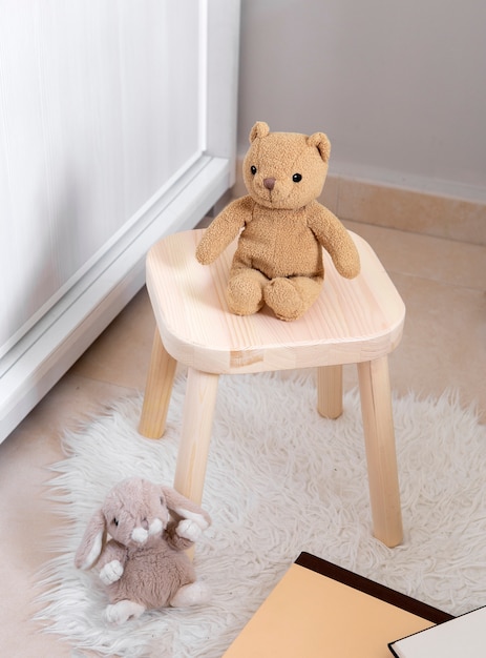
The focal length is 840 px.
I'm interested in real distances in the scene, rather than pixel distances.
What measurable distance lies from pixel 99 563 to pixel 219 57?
1088mm

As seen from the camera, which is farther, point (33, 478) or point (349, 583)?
point (33, 478)

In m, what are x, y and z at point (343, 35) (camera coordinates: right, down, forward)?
(0.20, -0.58, 1.68)

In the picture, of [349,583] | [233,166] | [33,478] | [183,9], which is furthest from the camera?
[233,166]

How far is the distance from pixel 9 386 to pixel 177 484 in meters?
0.32

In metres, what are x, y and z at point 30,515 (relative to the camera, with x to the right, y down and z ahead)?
(-0.30, 0.26, 1.18)

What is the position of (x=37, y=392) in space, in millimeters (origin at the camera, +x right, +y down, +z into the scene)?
(-312, 96, 1278)

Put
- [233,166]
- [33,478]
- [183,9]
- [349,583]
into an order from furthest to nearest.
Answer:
[233,166] → [183,9] → [33,478] → [349,583]

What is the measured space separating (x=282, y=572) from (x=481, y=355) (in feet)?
2.00

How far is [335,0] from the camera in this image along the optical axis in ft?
5.41

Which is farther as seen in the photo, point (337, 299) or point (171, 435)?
point (171, 435)

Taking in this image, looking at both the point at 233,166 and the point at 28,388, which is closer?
the point at 28,388

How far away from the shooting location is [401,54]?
5.46 ft

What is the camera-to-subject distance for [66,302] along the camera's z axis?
1385mm

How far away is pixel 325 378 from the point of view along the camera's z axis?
129cm

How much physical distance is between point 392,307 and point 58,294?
580mm

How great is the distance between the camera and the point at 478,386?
1.43 metres

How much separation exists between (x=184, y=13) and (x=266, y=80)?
0.89 ft

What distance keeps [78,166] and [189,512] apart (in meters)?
0.59

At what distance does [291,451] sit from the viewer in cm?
129

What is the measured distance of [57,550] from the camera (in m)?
1.12

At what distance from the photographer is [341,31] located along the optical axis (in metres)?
1.67

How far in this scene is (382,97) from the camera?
1.72 meters
